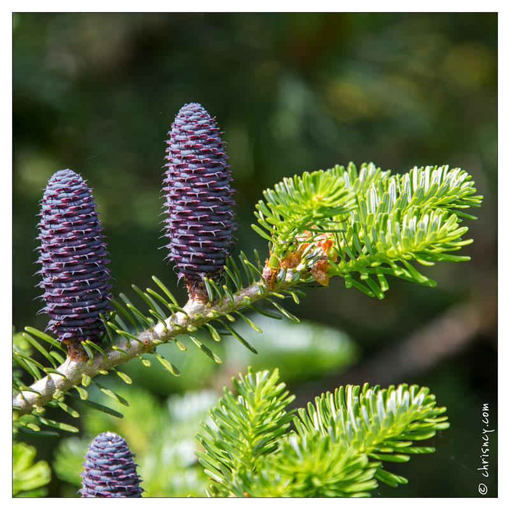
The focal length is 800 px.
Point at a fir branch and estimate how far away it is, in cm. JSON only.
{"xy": [139, 344], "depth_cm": 27.9}
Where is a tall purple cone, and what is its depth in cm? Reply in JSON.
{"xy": [197, 198], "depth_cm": 27.4}
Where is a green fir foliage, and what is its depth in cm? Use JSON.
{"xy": [315, 442], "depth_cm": 24.1}
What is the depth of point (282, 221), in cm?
26.9
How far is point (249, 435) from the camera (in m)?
0.271
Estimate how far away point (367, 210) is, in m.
0.278
